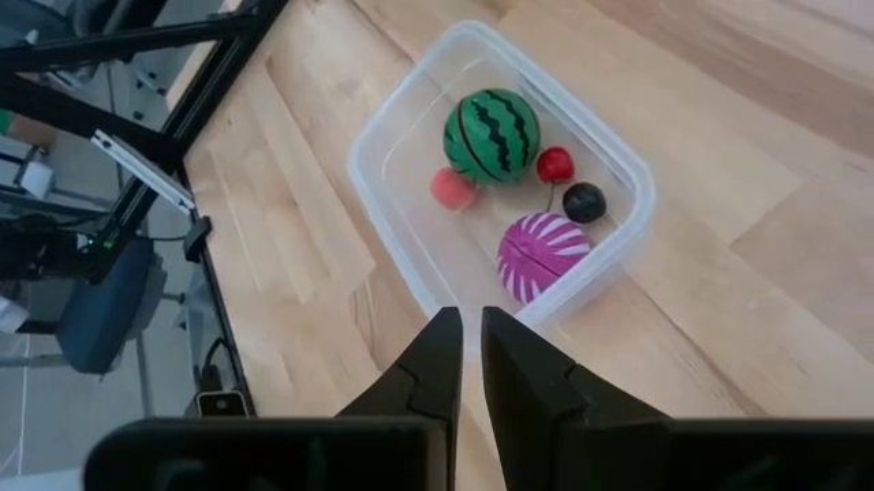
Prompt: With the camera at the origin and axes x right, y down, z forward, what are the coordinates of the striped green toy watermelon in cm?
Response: (3.4, -7.2, 26.2)

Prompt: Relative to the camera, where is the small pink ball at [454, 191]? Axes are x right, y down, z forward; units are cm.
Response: (1.3, -4.0, 31.2)

